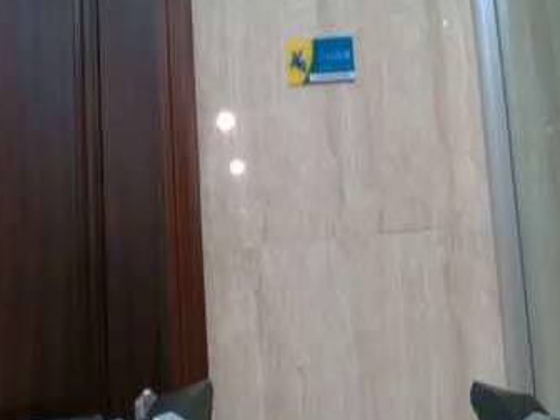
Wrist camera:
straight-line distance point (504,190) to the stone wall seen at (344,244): 0.27 meters
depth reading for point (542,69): 0.82 meters
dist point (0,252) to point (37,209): 0.08 meters
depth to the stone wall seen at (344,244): 0.88 meters
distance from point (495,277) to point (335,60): 0.39 meters
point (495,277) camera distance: 0.88 meters
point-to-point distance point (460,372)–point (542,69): 0.38 meters
